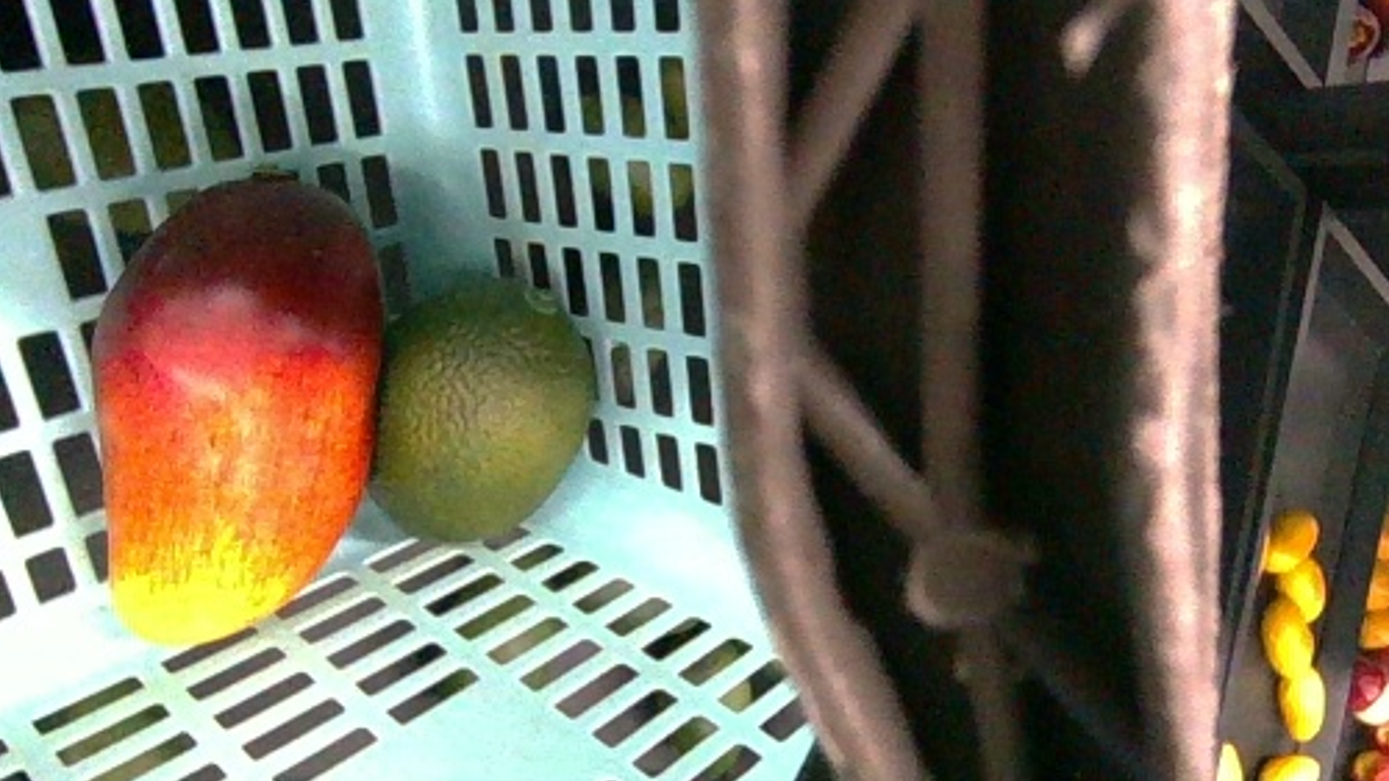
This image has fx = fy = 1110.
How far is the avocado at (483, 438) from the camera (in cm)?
29.9
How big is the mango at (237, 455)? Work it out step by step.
Physical span ≈ 10.6 cm
Edge pixels: (237, 182), (237, 632)
Span in the image = 632 − 182 = 450 px
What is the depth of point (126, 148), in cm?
26.0
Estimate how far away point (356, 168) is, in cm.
30.5
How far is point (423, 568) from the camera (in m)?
0.326
